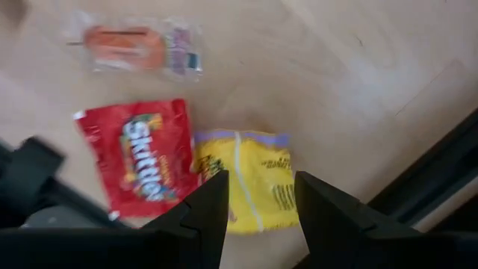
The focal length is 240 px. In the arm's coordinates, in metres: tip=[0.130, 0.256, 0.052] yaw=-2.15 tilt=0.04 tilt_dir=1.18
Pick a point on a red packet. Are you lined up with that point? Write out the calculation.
Red packet: at (142, 156)
Where the gripper would land: (259, 144)
Gap right in the picture ≈ -0.074 m
Gap up in the picture ≈ -0.010 m
Picture right, in the arm's axes = (cos(yaw), sin(yaw)) = (cos(-2.15), sin(-2.15)) = (-0.547, -0.837)
Picture up, in the arm's axes = (-sin(yaw), cos(yaw)) = (0.837, -0.547)
Move = gap right × picture right + gap up × picture up = -0.074 × (-0.547, -0.837) + (-0.010) × (0.837, -0.547) = (0.032, 0.067) m
Target = tip + move = (0.130, 0.256) + (0.032, 0.067) = (0.162, 0.323) m
Length of the move = √(0.032² + 0.067²) = 0.074 m
Lined up (within 0.02 m)? 0.074 ≥ 0.02, so no
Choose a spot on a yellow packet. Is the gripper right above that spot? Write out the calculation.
Yellow packet: at (254, 186)
Where the gripper would land: (259, 144)
Gap right in the picture ≈ -0.003 m
Gap up in the picture ≈ -0.026 m
Picture right, in the arm's axes = (cos(yaw), sin(yaw)) = (cos(-2.15), sin(-2.15)) = (-0.547, -0.837)
Picture up, in the arm's axes = (-sin(yaw), cos(yaw)) = (0.837, -0.547)
Move = gap right × picture right + gap up × picture up = -0.003 × (-0.547, -0.837) + (-0.026) × (0.837, -0.547) = (-0.020, 0.017) m
Target = tip + move = (0.130, 0.256) + (-0.020, 0.017) = (0.110, 0.273) m
Length of the move = √((-0.020)² + 0.017²) = 0.026 m
Lined up (within 0.02 m)? 0.026 ≥ 0.02, so no
